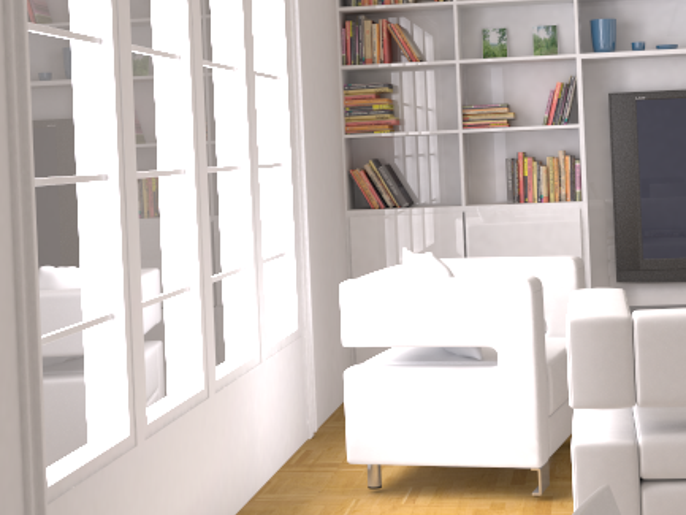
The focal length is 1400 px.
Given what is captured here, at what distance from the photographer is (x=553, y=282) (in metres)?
6.15

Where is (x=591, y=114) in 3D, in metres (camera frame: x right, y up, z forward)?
(1.42, 0.81, 7.90)

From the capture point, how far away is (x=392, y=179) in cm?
789

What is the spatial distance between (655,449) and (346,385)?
71.9 inches

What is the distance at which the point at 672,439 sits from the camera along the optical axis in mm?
3921

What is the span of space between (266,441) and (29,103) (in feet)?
9.09

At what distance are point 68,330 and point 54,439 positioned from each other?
0.97 ft

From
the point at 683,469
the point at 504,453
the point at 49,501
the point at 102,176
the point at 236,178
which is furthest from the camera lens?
the point at 236,178

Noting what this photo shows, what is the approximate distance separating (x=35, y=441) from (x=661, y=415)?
1.82m

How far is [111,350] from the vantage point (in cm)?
425

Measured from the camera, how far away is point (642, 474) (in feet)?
12.9

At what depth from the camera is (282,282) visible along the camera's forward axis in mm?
6524

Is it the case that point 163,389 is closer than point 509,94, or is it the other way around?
point 163,389

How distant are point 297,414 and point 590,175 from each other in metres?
2.45

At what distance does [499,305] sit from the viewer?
5.30m

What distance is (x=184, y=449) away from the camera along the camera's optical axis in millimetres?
4785

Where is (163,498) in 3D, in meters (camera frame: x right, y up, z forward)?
(-0.56, -0.76, 4.56)

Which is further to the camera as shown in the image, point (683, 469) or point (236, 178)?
point (236, 178)

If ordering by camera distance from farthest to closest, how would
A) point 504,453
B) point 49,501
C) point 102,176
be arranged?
point 504,453
point 102,176
point 49,501

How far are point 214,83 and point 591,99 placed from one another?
312 cm

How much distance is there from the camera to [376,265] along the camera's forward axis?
7.89 meters

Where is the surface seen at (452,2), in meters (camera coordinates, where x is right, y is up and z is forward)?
(0.61, 1.42, 7.71)

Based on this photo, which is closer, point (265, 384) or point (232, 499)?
point (232, 499)
